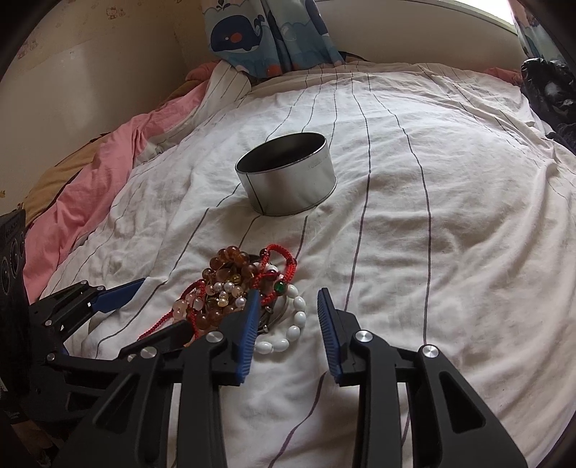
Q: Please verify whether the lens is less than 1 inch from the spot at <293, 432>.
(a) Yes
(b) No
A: b
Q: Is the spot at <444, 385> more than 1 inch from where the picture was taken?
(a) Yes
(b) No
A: a
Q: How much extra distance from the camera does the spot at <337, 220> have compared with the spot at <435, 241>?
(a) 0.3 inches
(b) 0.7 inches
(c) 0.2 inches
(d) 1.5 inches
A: d
